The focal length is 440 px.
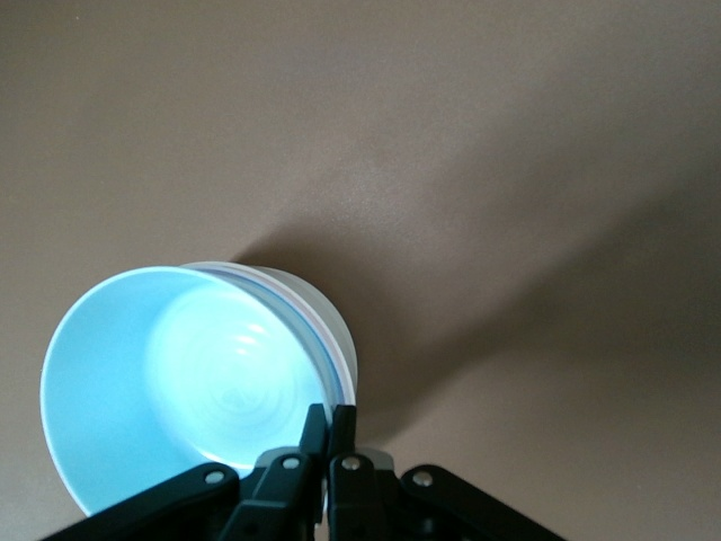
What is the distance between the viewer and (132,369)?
0.646 ft

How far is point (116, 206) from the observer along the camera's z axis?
0.796 ft

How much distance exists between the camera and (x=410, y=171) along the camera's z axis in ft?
0.646

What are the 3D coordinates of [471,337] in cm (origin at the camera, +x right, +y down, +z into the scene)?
(5.0, 3.0, 20.3)

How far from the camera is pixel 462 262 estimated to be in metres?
0.198

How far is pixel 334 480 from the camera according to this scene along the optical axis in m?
0.108

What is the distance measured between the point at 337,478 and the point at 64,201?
0.239 m

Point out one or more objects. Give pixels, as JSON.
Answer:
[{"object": "white bowl", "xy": [328, 321]}]

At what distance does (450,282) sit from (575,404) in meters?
0.079

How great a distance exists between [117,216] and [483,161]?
7.84 inches

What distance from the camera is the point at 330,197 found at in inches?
8.22

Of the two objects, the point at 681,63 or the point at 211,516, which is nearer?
the point at 211,516

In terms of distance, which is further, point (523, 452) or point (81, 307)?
point (523, 452)

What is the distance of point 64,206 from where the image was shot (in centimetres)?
25.2

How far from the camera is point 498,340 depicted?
0.200 m

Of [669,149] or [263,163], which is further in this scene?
[263,163]

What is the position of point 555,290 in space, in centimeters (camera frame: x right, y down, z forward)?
(8.4, 0.8, 18.9)

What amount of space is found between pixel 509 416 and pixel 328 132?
0.158 meters
